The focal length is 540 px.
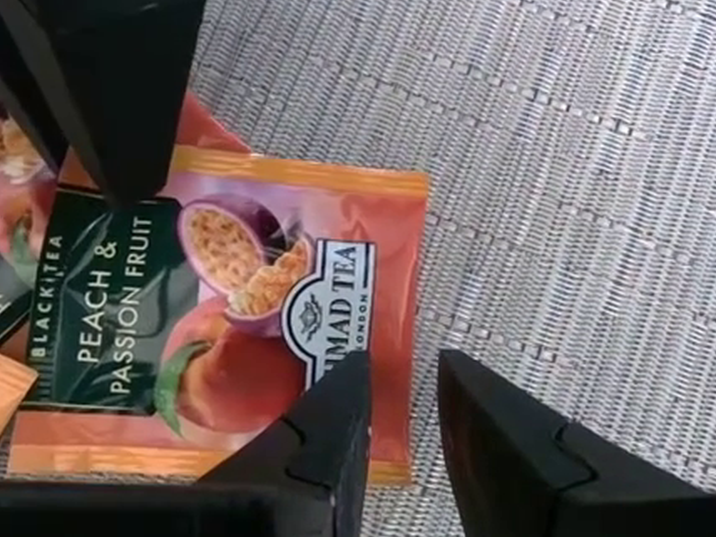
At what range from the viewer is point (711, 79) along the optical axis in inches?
4.92

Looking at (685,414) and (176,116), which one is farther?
(685,414)

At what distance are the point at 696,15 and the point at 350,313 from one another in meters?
0.104

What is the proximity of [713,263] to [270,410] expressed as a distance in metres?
0.100

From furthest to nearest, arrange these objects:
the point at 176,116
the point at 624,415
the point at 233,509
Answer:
the point at 624,415 > the point at 176,116 > the point at 233,509

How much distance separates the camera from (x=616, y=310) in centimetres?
11.8

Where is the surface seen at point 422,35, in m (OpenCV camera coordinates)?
(0.014, -0.050, 0.119)

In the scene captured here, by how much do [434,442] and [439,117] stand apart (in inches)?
2.68

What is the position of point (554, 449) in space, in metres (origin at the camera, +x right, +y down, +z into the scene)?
(0.023, 0.022, 0.065)

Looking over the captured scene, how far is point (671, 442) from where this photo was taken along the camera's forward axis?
11.6 cm

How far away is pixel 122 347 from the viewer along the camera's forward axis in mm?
101

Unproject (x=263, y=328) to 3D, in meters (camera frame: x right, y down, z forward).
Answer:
(-0.019, 0.012, 0.105)

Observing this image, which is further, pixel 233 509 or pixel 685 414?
pixel 685 414

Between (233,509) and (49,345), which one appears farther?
(49,345)

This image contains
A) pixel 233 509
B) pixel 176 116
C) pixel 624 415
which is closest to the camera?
pixel 233 509

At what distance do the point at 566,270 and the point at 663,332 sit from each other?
0.025 m

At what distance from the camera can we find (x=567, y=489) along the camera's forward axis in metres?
0.056

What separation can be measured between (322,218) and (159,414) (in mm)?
49

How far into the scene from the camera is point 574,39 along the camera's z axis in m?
0.122

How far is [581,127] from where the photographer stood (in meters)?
0.121

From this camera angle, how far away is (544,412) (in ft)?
0.249

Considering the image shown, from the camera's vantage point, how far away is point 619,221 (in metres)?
0.120
